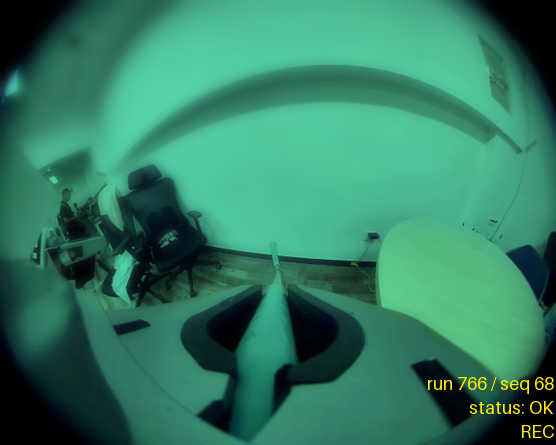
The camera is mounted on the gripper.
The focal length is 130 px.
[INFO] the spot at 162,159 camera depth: 103.5 cm
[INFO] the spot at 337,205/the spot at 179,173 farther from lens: The spot at 179,173
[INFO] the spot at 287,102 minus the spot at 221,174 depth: -36.3 cm
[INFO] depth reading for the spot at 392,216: 83.2 cm
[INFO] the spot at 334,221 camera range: 98.2 cm
